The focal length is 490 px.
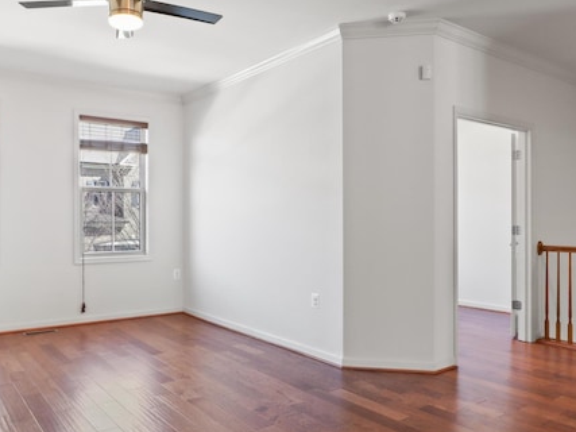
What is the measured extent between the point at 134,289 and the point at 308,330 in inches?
95.9

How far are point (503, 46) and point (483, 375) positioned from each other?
275 cm

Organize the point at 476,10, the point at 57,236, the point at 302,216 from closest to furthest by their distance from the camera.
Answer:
the point at 476,10 < the point at 302,216 < the point at 57,236

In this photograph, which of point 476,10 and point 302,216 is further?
point 302,216

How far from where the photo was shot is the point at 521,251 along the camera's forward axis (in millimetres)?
4837

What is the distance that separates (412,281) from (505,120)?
1.77 metres

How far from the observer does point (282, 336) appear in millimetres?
4538

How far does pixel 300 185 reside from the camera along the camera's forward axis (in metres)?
4.39

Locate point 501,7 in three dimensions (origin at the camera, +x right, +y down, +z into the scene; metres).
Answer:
(1.49, -1.47, 3.66)

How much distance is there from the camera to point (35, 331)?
16.0ft

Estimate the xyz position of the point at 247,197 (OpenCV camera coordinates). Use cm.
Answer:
(-42, -18, 504)

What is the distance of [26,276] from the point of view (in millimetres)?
4926

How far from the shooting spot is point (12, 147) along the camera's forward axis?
191 inches

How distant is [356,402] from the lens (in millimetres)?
3142

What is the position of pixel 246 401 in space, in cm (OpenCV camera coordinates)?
(-27, 120, 313)

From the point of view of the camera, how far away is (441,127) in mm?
3947

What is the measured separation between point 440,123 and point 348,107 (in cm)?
71

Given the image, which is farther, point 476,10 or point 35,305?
point 35,305

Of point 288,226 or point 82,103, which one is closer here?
point 288,226

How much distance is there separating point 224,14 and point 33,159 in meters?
2.74

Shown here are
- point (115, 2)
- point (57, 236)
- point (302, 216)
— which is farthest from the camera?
point (57, 236)

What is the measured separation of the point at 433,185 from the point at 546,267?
1.86m

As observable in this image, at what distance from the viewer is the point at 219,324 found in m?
5.35
